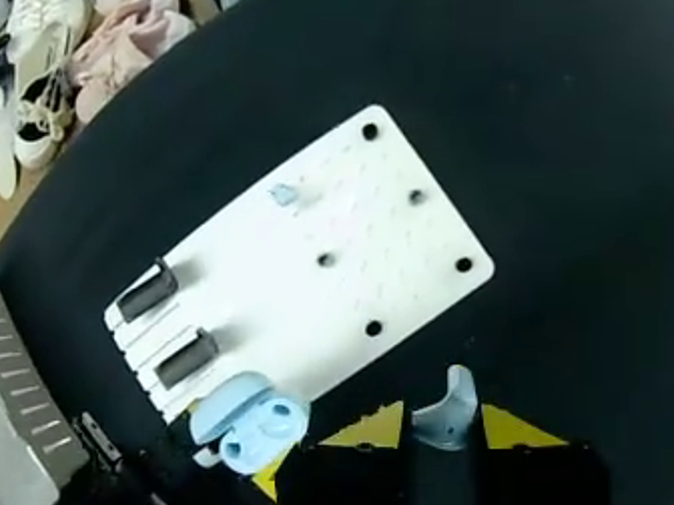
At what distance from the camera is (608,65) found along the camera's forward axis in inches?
11.59

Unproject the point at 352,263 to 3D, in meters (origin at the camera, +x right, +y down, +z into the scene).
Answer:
(0.011, 0.008, 0.309)

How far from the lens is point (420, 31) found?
317 mm

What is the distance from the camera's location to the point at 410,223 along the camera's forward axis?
0.305 meters

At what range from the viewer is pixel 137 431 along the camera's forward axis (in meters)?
0.341

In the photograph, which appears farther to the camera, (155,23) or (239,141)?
(155,23)

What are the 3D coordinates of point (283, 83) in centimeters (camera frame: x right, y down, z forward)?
(-4.9, -13.8, 33.0)

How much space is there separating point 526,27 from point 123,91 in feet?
1.240

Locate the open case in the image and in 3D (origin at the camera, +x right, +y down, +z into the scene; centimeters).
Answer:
(251, 419), at (-4.2, 7.5, 18.1)

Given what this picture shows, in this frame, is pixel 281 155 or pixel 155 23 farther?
pixel 155 23

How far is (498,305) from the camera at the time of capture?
11.91 inches

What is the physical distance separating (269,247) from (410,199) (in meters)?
0.111

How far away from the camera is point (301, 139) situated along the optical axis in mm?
326

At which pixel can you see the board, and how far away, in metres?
[317, 263], 0.313 metres

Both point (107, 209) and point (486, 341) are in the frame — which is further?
point (107, 209)

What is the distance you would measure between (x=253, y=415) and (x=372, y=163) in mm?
201

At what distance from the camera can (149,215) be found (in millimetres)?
342

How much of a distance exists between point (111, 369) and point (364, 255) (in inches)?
10.25

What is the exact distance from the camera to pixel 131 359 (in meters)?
0.333

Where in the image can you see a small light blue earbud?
[446,411]
